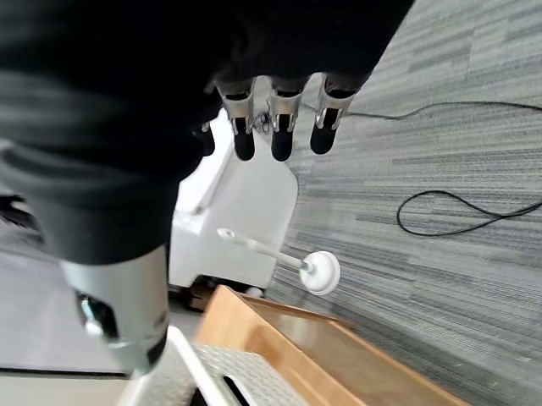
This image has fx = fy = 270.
Taking depth into account, what's the distance between the spot at (273,370) and the spot at (201,198)?
547 mm
How far is the spot at (266,70) away from the spot at (164,281)?
71 mm
Which one's nearer, the spot at (266,70) or the spot at (273,370)?
The spot at (266,70)
